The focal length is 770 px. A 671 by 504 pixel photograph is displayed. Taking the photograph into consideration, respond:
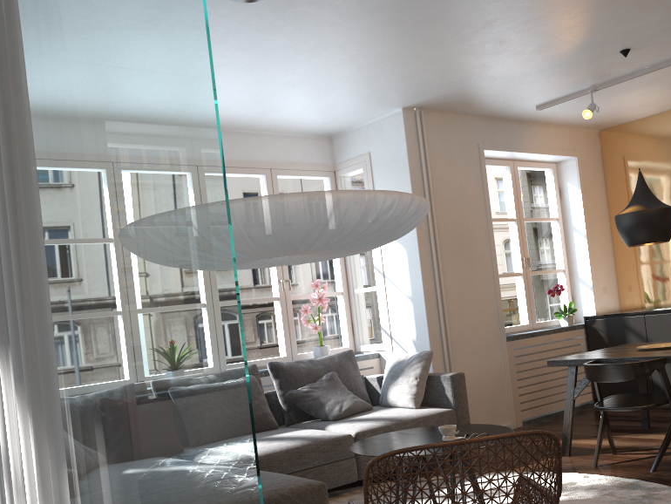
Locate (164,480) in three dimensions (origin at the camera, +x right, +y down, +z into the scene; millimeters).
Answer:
(-491, 653, 2182)

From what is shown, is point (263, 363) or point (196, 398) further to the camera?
point (263, 363)

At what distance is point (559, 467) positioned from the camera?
2508 mm

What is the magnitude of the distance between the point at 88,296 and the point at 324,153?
464 centimetres

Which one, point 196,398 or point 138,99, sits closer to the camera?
point 196,398

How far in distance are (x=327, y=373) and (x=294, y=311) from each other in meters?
49.2

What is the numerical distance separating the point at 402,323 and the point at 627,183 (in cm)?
311

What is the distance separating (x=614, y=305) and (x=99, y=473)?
21.3 ft

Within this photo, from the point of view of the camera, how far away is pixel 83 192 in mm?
2543

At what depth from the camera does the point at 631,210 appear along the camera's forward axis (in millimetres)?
5285

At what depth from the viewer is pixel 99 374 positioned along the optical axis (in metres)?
2.52

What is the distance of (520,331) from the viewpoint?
7.30 metres

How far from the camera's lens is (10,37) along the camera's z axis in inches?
108

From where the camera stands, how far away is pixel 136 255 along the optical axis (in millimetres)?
2252

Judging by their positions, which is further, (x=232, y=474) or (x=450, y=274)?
(x=450, y=274)

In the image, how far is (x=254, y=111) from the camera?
5992mm

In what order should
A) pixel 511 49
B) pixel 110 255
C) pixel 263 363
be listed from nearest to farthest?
pixel 110 255
pixel 511 49
pixel 263 363

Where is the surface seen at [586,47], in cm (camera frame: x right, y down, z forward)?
(171, -139, 533)

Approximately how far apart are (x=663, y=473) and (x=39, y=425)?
140 inches

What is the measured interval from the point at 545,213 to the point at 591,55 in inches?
1963

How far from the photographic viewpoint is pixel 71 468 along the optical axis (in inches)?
109

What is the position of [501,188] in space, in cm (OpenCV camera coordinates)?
(1134, -429, 5275)

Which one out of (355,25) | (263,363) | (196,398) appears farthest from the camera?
(263,363)
